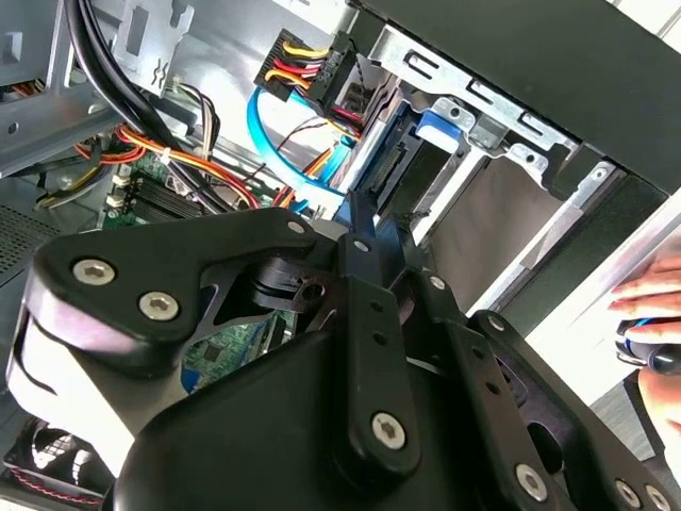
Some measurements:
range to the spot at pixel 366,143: 181 millimeters
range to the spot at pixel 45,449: 325 millimeters
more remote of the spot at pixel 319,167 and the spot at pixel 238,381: the spot at pixel 319,167
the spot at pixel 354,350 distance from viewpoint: 78 millimeters
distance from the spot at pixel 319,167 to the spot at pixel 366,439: 216 millimeters
